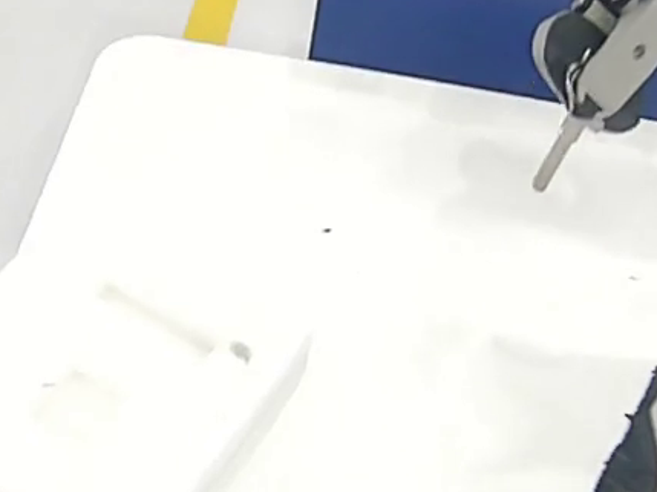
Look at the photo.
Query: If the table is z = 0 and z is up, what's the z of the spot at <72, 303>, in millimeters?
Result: 31 millimetres.
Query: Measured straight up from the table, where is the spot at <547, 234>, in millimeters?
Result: 0 millimetres.
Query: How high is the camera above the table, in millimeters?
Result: 461 millimetres.
